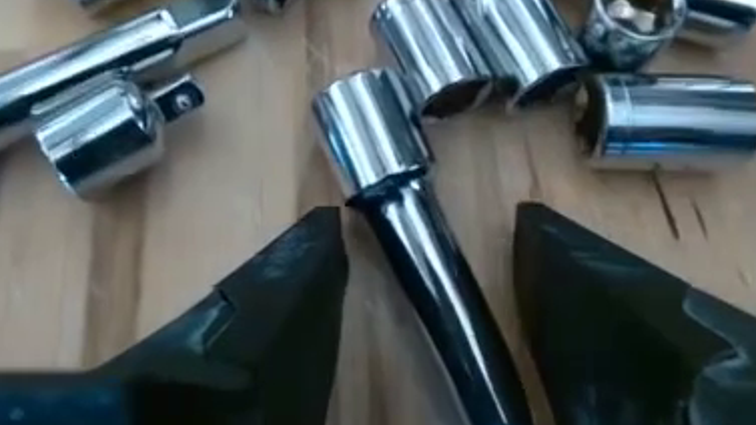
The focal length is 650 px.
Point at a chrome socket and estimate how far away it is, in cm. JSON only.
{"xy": [524, 35], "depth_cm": 10.6}
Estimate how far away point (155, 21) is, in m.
0.106
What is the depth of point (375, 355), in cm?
9.3
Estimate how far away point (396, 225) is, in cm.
9.5
